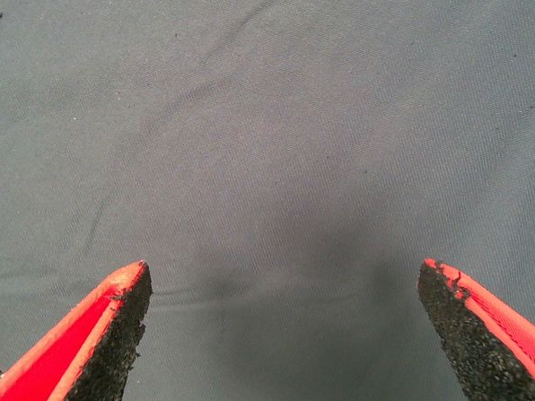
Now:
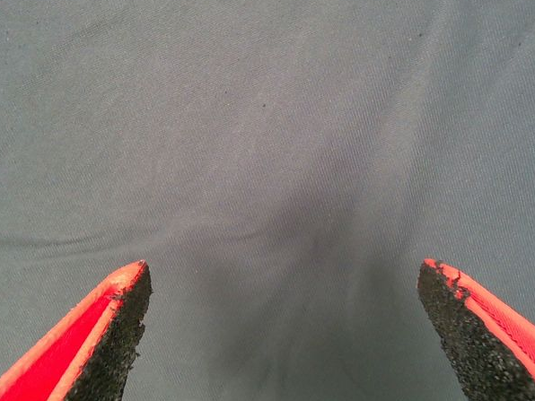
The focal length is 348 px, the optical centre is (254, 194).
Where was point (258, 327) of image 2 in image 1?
[344, 388]
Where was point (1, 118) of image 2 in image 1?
[106, 173]
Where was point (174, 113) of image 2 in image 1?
[275, 175]
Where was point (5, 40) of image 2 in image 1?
[116, 100]
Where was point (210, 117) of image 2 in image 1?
[310, 180]
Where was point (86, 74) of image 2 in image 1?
[191, 134]
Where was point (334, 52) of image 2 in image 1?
[439, 122]
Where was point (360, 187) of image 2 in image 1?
[457, 256]
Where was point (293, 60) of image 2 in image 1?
[397, 128]
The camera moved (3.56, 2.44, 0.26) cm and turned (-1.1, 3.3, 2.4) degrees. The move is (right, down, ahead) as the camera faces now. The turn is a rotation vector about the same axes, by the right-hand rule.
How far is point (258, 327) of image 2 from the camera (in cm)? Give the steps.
Same point in image 1: (344, 388)
Lens distortion: small
Corrected for the turn = (344, 388) rotated by (1.1, -3.3, -2.4) degrees = (330, 373)
Disparity in x = 330 - 258 = 72 px
Pixels from centre = 330 - 254 = 76 px
Depth = (focal length * move right - pixels from centre * move ahead) / disparity = (348 * 3.56 - 76 * 0.26) / 72 = (1238.88 - 19.76) / 72 = 1219.12 / 72 = 16.9 cm
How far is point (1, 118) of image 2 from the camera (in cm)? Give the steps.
Same point in image 1: (106, 173)
Lens distortion: small
Corrected for the turn = (106, 173) rotated by (1.1, -3.3, -2.4) degrees = (81, 172)
Disparity in x = 81 - 1 = 80 px
Pixels from centre = 81 - 254 = -173 px
Depth = (focal length * move right - pixels from centre * move ahead) / disparity = (348 * 3.56 - (-173) * 0.26) / 80 = (1238.88 - (-44.98)) / 80 = 1283.86 / 80 = 16.0 cm
